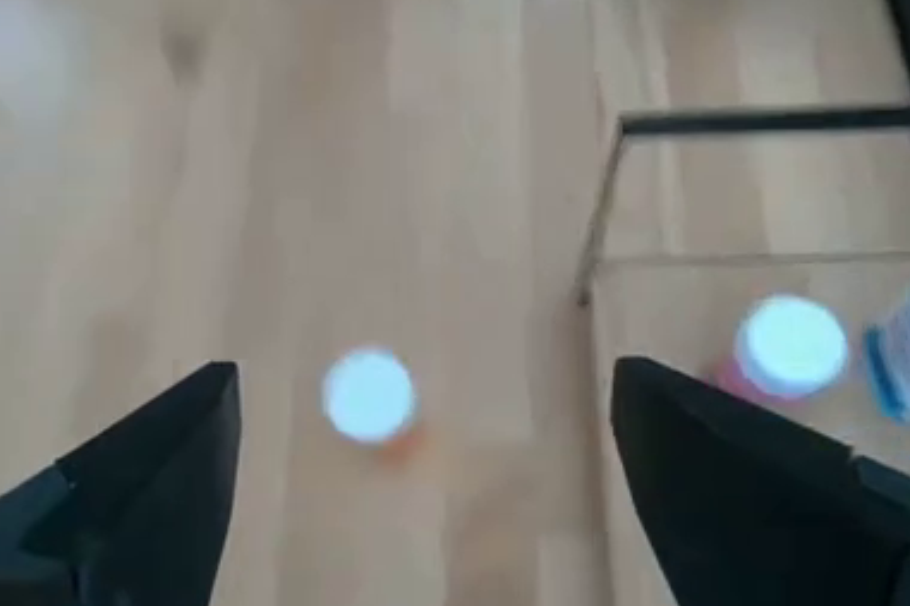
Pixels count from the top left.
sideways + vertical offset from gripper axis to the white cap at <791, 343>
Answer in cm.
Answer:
right: 17, down: 8
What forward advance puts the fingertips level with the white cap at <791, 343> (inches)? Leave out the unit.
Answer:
8
